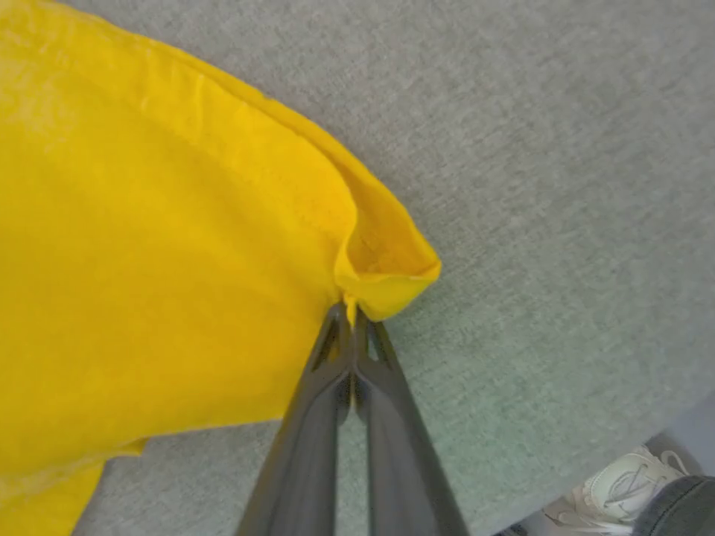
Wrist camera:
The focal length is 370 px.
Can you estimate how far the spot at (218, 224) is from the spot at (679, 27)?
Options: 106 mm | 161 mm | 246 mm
161 mm
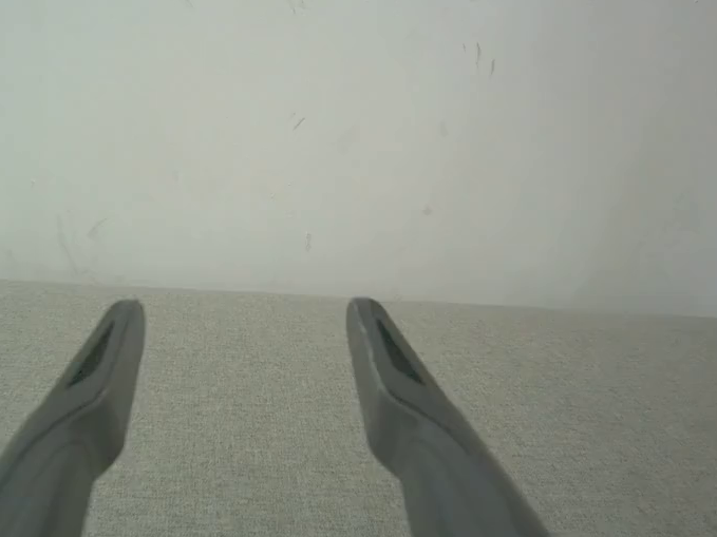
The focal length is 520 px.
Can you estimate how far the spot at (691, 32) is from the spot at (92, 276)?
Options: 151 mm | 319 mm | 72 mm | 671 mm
671 mm
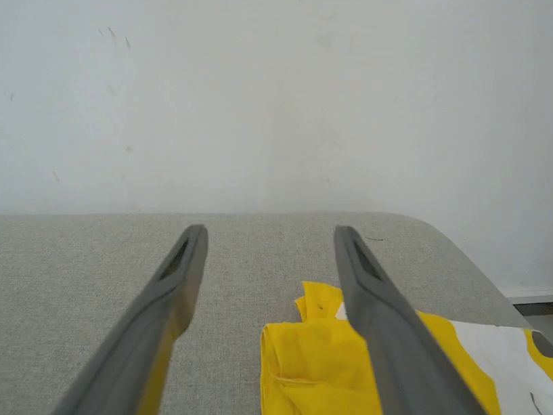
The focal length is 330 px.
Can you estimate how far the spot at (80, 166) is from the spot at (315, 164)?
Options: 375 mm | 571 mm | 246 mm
375 mm
